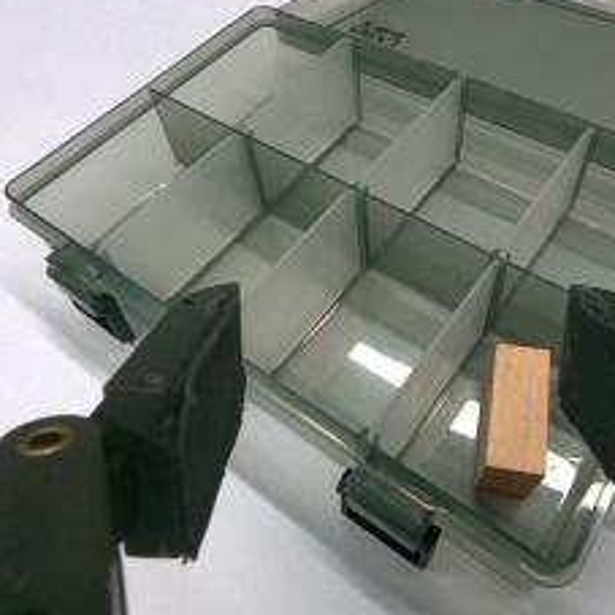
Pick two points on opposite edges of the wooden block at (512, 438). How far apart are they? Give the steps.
Real size ≈ 4.0 cm
Edges: (509, 496), (519, 345)
Size in the image = √((519 - 509)² + (496 - 345)²) = 151 px
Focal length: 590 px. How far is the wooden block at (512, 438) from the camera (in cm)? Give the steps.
Depth = focal length · real size / size in the image = 590 · 4.0 / 151 = 15.6 cm
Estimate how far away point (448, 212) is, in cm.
22.4
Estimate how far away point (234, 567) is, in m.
0.159
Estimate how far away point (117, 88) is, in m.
0.287
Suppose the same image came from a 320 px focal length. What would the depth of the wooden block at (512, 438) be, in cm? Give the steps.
Depth = focal length · real size / size in the image = 320 · 4.0 / 151 = 8.5 cm
